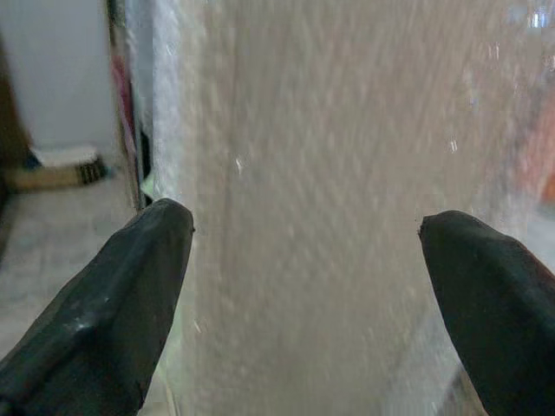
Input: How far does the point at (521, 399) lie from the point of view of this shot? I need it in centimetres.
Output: 6.2 centimetres
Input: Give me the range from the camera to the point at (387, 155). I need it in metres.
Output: 0.171 metres
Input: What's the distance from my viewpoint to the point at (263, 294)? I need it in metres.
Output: 0.183 metres
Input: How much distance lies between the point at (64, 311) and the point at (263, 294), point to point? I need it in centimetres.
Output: 13.2 centimetres
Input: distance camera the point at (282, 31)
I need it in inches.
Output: 5.0 inches
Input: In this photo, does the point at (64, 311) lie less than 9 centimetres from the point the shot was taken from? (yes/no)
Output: yes
